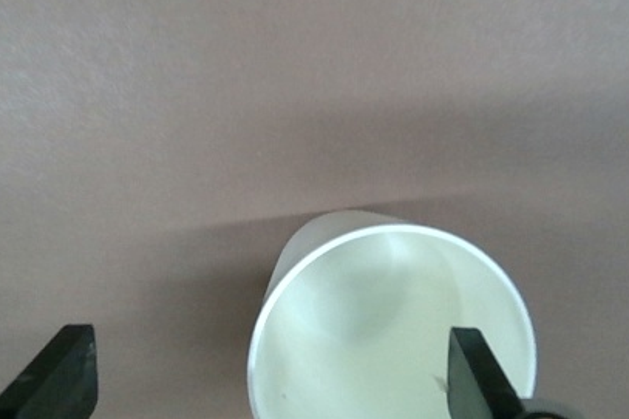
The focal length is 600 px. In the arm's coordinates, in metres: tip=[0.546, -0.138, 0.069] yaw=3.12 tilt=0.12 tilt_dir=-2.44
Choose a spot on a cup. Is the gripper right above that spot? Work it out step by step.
Cup: at (368, 292)
Where the gripper would land: (271, 360)
Gap right in the image ~ 0.040 m
Gap up in the image ~ -0.003 m
Image right, in the arm's axes = (cos(yaw), sin(yaw)) = (cos(3.12), sin(3.12)) = (-1.000, 0.022)
Image up, in the arm's axes = (-sin(yaw), cos(yaw)) = (-0.022, -1.000)
Move = gap right * image right + gap up * image up = 0.040 * (-1.000, 0.022) + (-0.003) * (-0.022, -1.000) = (-0.040, 0.004) m
Target = tip + move = (0.546, -0.138) + (-0.040, 0.004) = (0.506, -0.134) m
Distance to move = sqrt((-0.040)**2 + 0.004**2) = 0.040 m
Lined up (within 0.02 m)? 0.040 >= 0.02, so no
